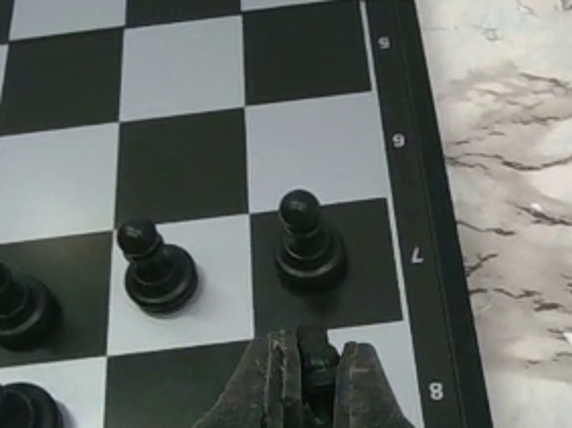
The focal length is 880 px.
From the camera, the spot at pixel x=322, y=7 is more distant than the spot at pixel x=451, y=402 by 0.064 m.
Along the camera's viewing axis, the spot at pixel x=524, y=303 is 0.198 m out.
The distance from the camera to the spot at pixel x=227, y=31 is 0.235 m.
The scene depth at the spot at pixel x=83, y=182 is 0.214 m.
